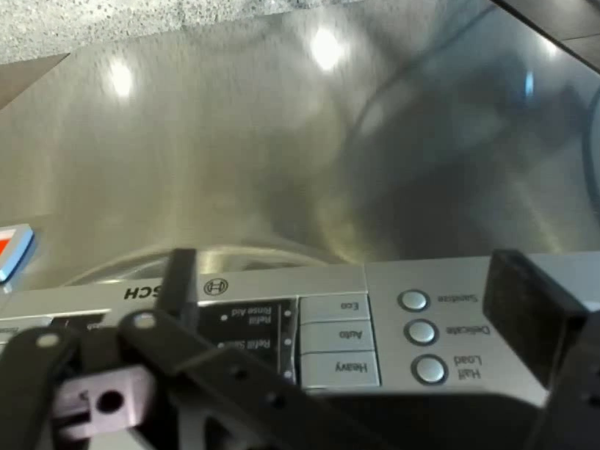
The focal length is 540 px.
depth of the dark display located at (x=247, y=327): 23.3 centimeters
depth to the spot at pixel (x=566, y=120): 40.0 centimeters
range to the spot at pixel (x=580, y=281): 24.0 centimeters
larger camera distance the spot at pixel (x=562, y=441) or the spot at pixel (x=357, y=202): the spot at pixel (x=357, y=202)
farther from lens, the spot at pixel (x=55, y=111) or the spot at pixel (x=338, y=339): the spot at pixel (x=55, y=111)
